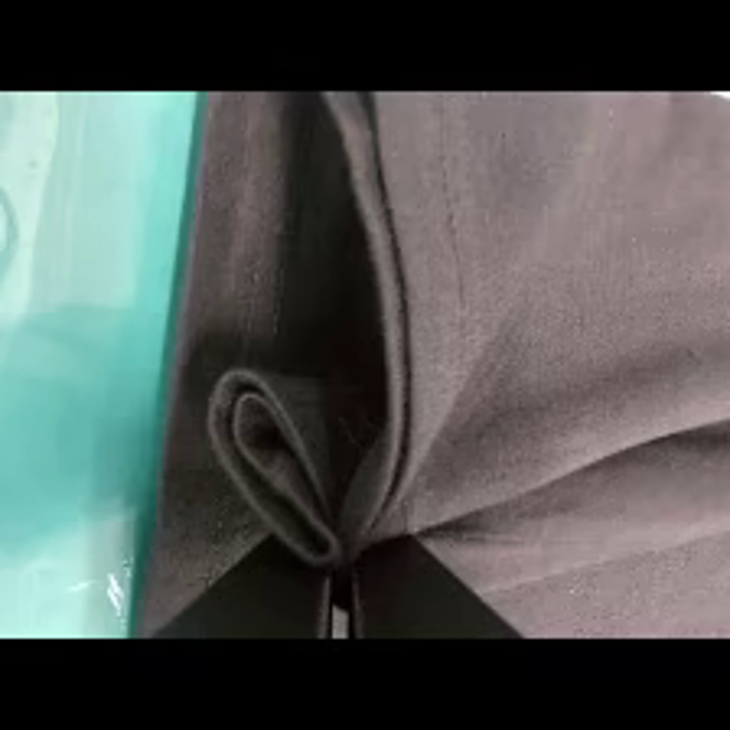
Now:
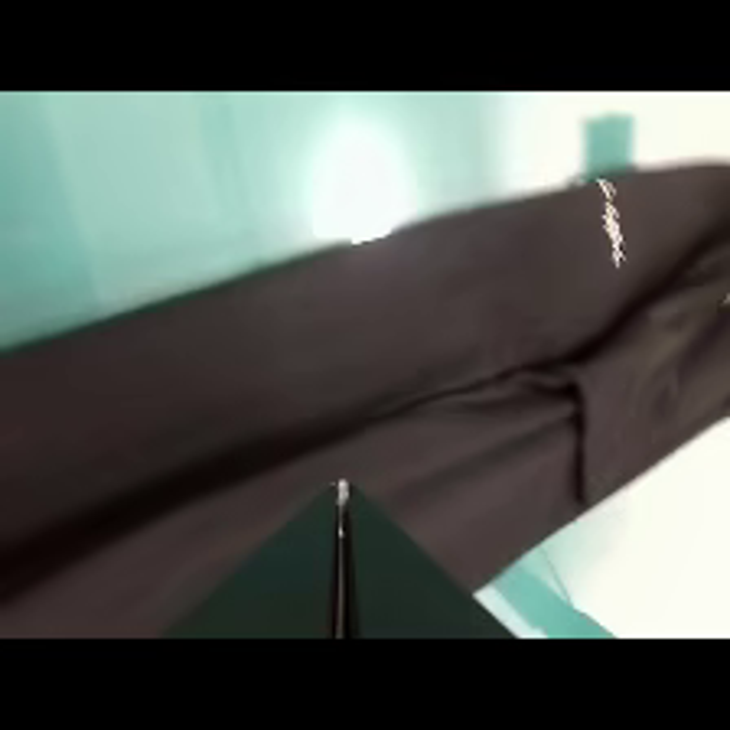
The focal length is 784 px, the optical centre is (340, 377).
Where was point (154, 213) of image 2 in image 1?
out of view
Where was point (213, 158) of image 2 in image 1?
out of view
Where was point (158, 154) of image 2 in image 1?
out of view
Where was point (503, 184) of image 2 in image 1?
out of view
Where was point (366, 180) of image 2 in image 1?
out of view
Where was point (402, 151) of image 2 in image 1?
out of view
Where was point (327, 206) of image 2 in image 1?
out of view
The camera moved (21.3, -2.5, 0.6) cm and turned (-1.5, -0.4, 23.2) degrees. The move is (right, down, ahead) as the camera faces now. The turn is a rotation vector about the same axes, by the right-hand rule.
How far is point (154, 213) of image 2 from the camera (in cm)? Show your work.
Match in image 1: out of view, so can't triangulate
Depth by eye ≈ 28.6 cm
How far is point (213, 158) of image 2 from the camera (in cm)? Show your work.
Match in image 1: out of view, so can't triangulate
Depth by eye ≈ 29.8 cm
